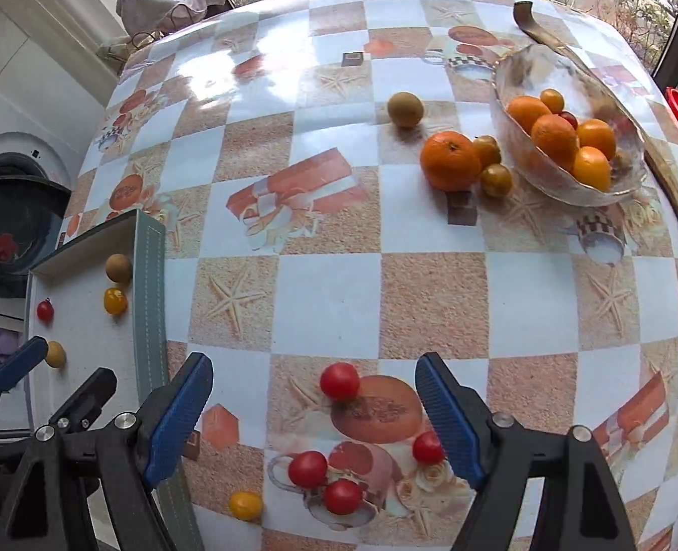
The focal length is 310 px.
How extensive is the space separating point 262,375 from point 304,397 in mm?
31

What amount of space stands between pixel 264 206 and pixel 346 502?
19.9cm

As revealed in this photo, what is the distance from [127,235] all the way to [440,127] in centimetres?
26.8

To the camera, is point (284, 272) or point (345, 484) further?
point (284, 272)

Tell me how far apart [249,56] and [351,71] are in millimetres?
129

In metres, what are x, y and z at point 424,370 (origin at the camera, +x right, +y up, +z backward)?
(0.031, -0.034, -0.105)

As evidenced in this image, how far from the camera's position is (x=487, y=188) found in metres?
0.174

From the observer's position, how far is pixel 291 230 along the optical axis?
20.3 centimetres

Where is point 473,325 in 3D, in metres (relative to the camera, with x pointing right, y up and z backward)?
(0.079, -0.029, -0.167)

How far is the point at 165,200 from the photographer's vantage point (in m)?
0.236

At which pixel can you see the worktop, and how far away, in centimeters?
(321, 295), 18.8 centimeters

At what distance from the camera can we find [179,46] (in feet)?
1.015

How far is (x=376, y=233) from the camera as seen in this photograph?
0.192 meters

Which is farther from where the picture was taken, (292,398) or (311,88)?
(311,88)

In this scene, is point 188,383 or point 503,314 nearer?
point 188,383

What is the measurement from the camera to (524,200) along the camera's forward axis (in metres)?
0.178

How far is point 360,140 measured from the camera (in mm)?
212

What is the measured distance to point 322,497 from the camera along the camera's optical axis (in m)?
0.156
